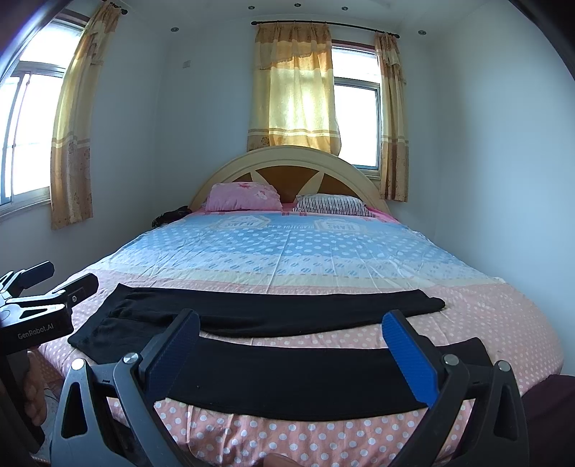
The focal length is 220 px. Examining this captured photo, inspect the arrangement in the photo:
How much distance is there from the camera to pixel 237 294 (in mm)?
527

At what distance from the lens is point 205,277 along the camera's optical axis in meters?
0.61

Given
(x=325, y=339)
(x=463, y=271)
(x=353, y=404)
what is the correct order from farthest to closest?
(x=463, y=271), (x=325, y=339), (x=353, y=404)

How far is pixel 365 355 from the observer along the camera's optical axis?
12.59 inches

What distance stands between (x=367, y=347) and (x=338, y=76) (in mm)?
2361

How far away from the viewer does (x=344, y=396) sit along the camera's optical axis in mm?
250

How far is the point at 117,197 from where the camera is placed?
1445 mm

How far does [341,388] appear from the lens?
0.866ft

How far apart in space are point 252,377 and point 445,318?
16.72 inches

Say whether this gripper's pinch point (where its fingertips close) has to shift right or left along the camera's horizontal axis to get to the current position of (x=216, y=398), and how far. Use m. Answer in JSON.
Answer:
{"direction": "left", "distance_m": 0.104}

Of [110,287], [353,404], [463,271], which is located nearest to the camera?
[353,404]

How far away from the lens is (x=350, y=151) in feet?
6.45

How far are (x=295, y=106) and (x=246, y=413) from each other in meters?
2.17

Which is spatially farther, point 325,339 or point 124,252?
point 124,252

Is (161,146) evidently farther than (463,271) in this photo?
Yes

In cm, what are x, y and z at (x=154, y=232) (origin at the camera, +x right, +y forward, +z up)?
(-77.1, 108.8, 8.9)

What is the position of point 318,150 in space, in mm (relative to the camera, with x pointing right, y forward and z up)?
(251, 1826, 868)

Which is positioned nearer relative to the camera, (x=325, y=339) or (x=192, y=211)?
(x=325, y=339)

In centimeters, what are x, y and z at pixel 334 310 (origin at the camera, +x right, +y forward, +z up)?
(9.7, 46.2, -13.6)

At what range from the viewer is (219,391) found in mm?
257

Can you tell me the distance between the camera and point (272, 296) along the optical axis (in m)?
0.53

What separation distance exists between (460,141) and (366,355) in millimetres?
2116

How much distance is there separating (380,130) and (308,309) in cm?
202.7

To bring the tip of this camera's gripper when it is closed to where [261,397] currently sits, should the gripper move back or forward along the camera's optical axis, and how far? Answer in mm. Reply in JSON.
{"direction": "forward", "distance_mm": 125}

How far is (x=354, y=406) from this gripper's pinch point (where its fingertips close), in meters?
0.22

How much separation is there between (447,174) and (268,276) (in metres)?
2.08

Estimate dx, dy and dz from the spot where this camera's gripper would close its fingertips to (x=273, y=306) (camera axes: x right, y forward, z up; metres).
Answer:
(-0.039, 0.356, -0.095)
